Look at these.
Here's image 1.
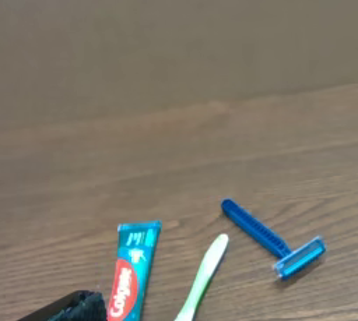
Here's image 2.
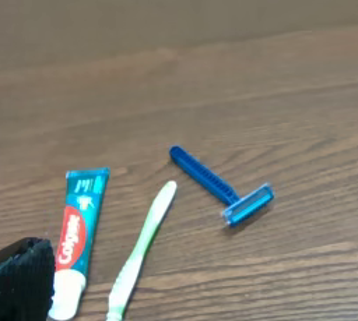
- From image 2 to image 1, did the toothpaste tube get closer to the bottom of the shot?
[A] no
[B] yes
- [B]
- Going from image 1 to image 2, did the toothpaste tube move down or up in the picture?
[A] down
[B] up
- [B]
